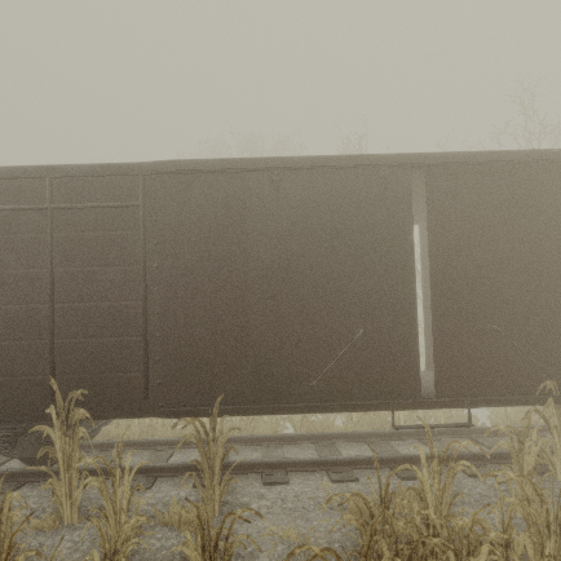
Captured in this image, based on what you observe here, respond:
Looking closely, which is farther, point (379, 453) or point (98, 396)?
point (379, 453)

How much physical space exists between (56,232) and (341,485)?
18.2 ft

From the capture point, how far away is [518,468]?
204 inches

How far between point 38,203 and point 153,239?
1747 millimetres

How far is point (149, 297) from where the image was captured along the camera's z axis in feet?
19.3

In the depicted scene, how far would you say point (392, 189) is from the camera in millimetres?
6216

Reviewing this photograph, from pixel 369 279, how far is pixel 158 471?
14.6ft

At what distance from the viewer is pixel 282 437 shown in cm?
792

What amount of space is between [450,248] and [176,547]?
5.24 m

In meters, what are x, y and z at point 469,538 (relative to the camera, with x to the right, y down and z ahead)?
(1.65, 2.26, 3.52)

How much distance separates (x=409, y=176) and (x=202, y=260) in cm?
325

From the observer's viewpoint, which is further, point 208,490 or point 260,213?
point 260,213

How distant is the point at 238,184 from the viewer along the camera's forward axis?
614 centimetres

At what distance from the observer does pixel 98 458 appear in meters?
4.48

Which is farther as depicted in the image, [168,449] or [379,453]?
[168,449]

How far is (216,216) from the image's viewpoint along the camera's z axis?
6.06m

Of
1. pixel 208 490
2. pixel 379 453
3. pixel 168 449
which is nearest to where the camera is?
pixel 208 490

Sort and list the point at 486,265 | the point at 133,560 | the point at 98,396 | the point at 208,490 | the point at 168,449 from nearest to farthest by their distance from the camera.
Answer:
1. the point at 133,560
2. the point at 208,490
3. the point at 98,396
4. the point at 486,265
5. the point at 168,449

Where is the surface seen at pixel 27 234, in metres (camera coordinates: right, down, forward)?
(-3.65, -0.65, 5.89)

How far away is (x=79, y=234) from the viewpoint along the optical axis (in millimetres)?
5927

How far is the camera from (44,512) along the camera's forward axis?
533 centimetres

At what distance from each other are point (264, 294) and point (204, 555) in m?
3.34

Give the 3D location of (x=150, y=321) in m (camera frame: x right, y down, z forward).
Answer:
(-1.87, 0.59, 5.84)
